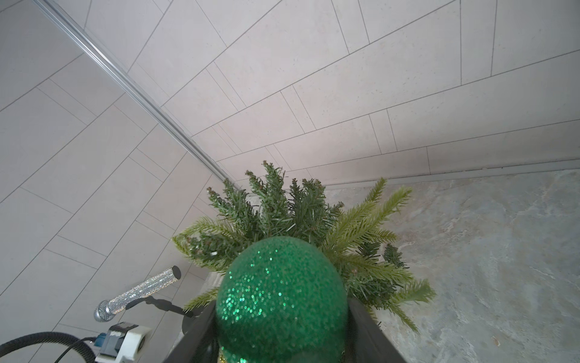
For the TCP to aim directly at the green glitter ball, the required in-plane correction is 0 mm to the left and 24 mm up.
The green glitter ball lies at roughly 69 mm from the camera.
